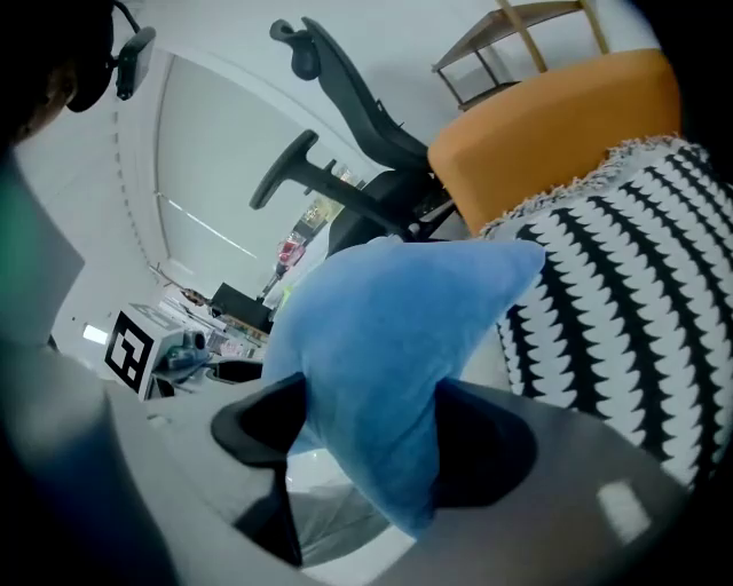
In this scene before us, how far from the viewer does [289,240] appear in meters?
1.765

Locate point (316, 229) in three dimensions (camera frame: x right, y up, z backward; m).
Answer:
(-0.525, 0.652, -1.650)

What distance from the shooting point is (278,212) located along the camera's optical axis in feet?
4.740

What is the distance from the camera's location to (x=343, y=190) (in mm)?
453

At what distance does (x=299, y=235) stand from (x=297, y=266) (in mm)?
336

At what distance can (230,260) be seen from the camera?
7.025 feet

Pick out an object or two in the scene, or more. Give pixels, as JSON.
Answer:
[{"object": "orange pillow", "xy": [550, 127]}]

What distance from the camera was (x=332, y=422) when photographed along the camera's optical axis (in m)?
0.078

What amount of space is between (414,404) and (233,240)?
8.405 ft

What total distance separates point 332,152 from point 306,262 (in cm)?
108.3

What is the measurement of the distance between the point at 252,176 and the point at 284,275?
1.179 m

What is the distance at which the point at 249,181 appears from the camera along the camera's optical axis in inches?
46.92

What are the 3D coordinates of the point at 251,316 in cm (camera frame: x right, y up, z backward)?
(-158.5, -30.2, -207.6)

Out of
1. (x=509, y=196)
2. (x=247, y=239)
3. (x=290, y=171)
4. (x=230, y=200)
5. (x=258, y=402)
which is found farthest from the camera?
(x=247, y=239)

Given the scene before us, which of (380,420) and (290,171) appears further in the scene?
(290,171)

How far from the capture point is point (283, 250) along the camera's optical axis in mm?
1731

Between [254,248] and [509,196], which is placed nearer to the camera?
[509,196]

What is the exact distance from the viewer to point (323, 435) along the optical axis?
80 mm
